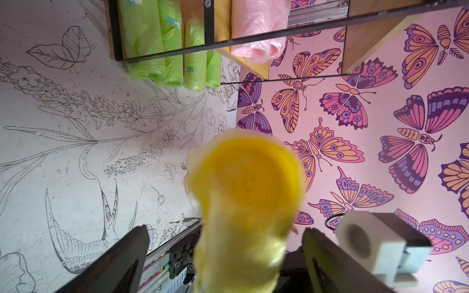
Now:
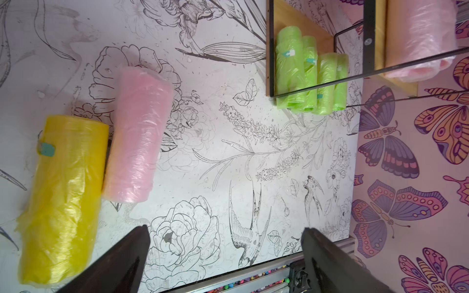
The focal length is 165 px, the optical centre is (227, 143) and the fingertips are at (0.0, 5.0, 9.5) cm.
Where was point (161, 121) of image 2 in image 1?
out of view
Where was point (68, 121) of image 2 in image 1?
out of view
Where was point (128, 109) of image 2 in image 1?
out of view
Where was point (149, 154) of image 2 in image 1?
out of view
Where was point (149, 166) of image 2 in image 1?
out of view
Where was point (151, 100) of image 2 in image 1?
out of view
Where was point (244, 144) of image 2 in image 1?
[73, 130]
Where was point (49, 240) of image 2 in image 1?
out of view
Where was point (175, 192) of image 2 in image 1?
out of view
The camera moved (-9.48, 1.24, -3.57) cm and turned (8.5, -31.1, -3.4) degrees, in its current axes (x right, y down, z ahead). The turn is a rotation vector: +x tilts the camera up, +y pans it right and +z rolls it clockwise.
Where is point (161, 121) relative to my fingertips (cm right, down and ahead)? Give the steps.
In image 1: out of view, so can't triangulate
Depth by eye ≈ 19.7 cm
Right of the camera = (x - centre x) × depth / focal length = (161 - 227) × 19.7 / 165 = -7.9 cm
Down from the camera = (y - centre y) × depth / focal length = (121 - 143) × 19.7 / 165 = -2.6 cm
From the fingertips = (right, down, depth) - fingertips = (-7.9, -2.6, 19.7) - (0.0, 5.0, 9.5) = (-7.9, -7.6, 10.2) cm
Would closing now pinch that exact spot? no
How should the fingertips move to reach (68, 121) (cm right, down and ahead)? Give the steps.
In image 1: out of view, so can't triangulate
Depth by eye ≈ 14.6 cm
Right of the camera = (x - centre x) × depth / focal length = (68 - 227) × 14.6 / 165 = -14.1 cm
Down from the camera = (y - centre y) × depth / focal length = (121 - 143) × 14.6 / 165 = -1.9 cm
From the fingertips = (right, down, depth) - fingertips = (-14.1, -1.9, 14.6) - (0.0, 5.0, 9.5) = (-14.1, -6.9, 5.1) cm
Would closing now pinch that exact spot? no
